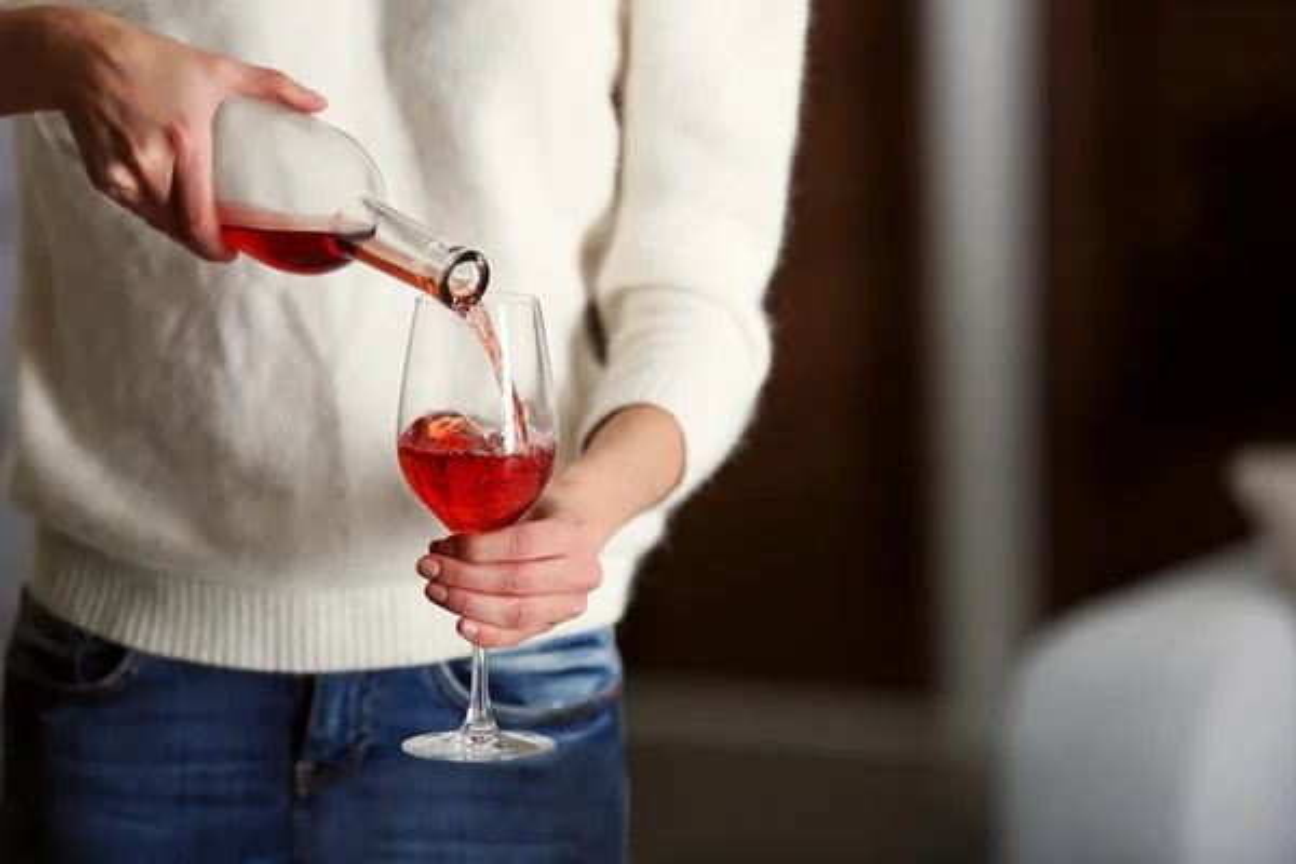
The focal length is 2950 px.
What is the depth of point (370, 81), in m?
1.622
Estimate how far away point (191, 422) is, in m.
1.624
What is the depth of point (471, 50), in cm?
160.7
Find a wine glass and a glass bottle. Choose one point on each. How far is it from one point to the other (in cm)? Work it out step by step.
Wine glass: pixel (476, 456), depth ≈ 144.5 cm
Glass bottle: pixel (322, 204), depth ≈ 143.1 cm
Gap across the image ≈ 14.3 cm
Depth gap = 144.5 - 143.1 = 1.4 cm
Distance = √(gap across the image² + depth gap²) = √(14.3² + 1.4²) = 14.4 cm
